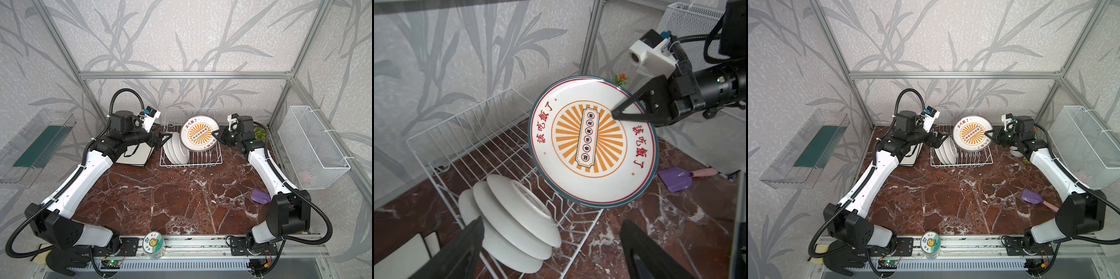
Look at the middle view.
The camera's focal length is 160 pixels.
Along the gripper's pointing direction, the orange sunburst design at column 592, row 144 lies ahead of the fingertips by 15.7 cm.
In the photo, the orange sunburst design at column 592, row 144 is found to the right of the gripper.
